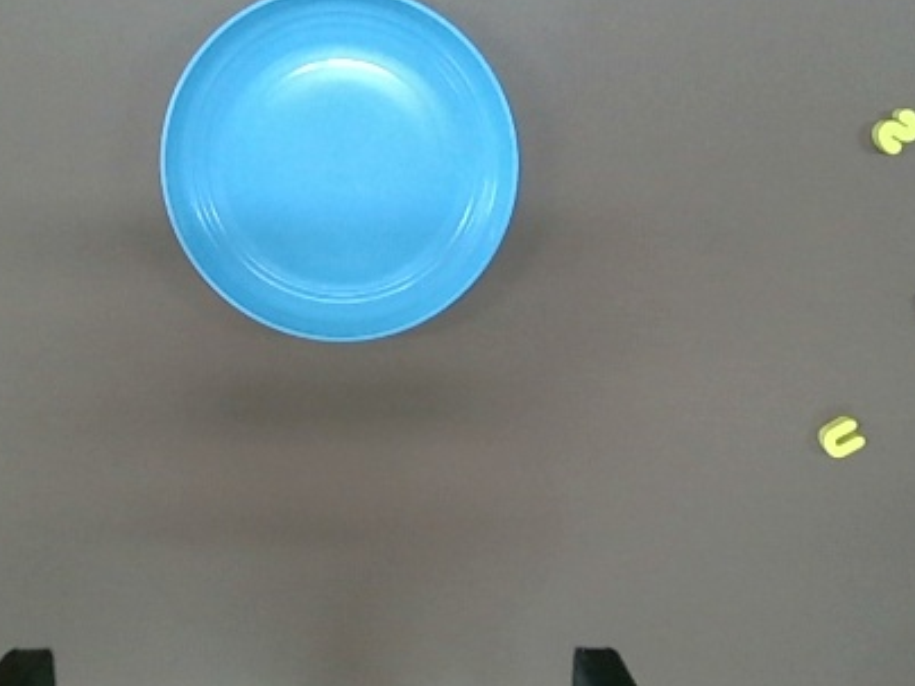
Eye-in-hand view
| the blue plate at pixel x=343, y=164 distance from fingertips | 37 cm |
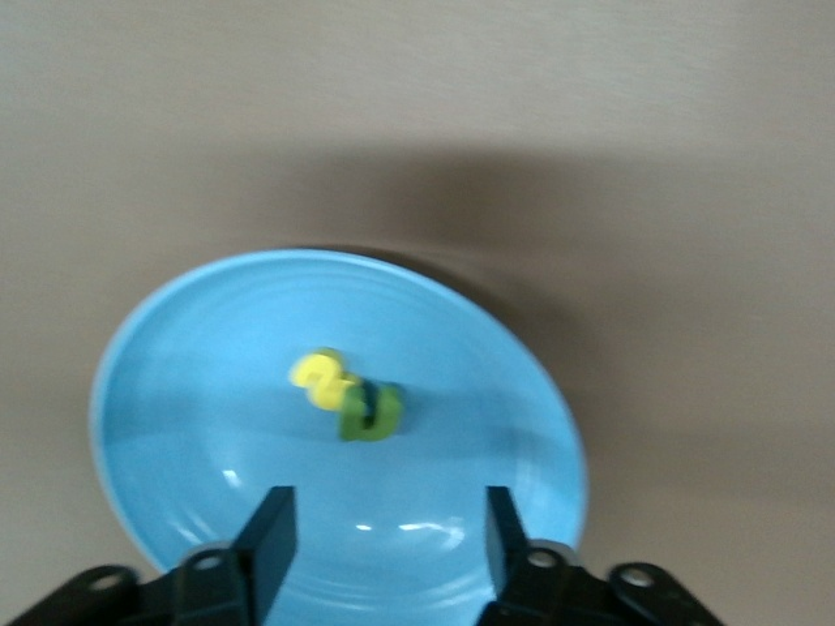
| the round medium-blue plate at pixel x=197, y=457 distance from fingertips | 11 cm |
